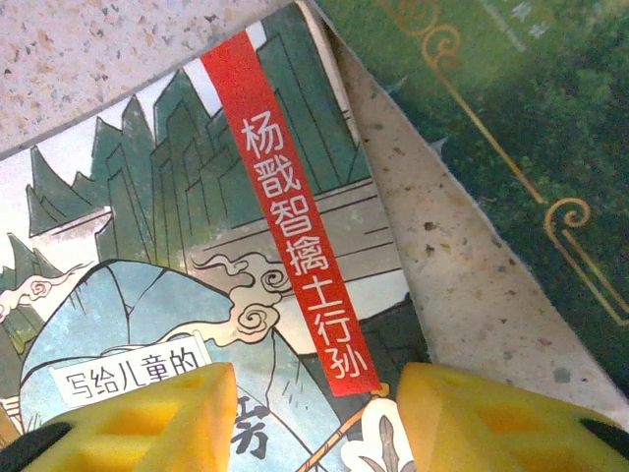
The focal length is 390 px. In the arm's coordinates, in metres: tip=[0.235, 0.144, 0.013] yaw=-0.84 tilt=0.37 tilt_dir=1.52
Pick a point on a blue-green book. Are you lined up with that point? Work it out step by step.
Blue-green book: at (490, 118)
Spot straight below the gripper: (326, 372)
Gap right in the picture ≈ 0.032 m
Gap up in the picture ≈ 0.058 m
Picture right, in the arm's axes = (cos(yaw), sin(yaw)) = (cos(-0.84), sin(-0.84)) = (0.667, -0.745)
Picture up, in the arm's axes = (-sin(yaw), cos(yaw)) = (0.745, 0.667)
Move = gap right · picture right + gap up · picture up = 0.032 · (0.667, -0.745) + 0.058 · (0.745, 0.667) = (0.065, 0.015) m
New position = tip + move = (0.235, 0.144) + (0.065, 0.015) = (0.300, 0.159) m
Length of the move = √(0.065² + 0.015²) = 0.067 m
Lined up (within 0.02 m)? 0.067 ≥ 0.02, so no
